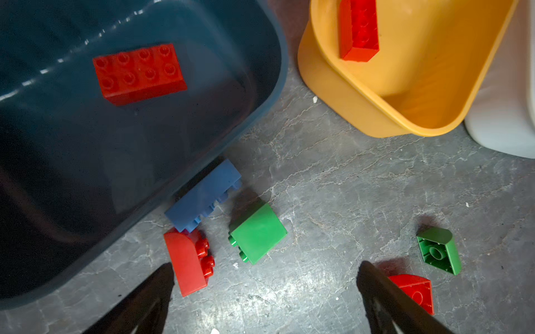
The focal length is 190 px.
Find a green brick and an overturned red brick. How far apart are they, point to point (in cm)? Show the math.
Green brick: at (258, 232), depth ~ 15.8 cm
Overturned red brick: at (360, 28), depth ~ 19.5 cm
Offset across the image ~ 21.3 cm
Depth offset = 19.5 - 15.8 = 3.7 cm
Total distance = sqrt(offset across the image**2 + depth offset**2) = sqrt(21.3**2 + 3.7**2) = 21.6 cm
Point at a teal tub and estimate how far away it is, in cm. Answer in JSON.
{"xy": [282, 66], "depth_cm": 13.3}
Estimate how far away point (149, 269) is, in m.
0.169
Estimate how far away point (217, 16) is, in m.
0.180
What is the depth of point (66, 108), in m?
0.162
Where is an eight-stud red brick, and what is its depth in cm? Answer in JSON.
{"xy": [138, 74], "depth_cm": 15.8}
